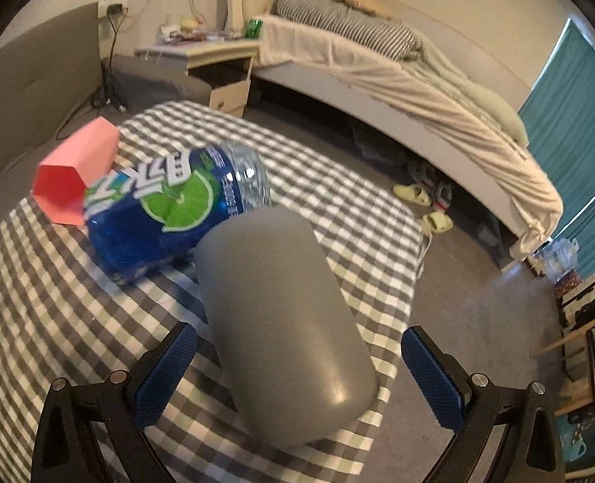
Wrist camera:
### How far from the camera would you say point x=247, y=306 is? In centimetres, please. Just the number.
9.6

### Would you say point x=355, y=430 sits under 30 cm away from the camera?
yes

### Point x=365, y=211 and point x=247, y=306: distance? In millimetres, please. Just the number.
186

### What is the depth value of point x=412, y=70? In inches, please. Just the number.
37.2

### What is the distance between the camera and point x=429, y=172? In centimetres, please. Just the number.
126.3

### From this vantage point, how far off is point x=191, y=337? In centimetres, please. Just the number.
10.1

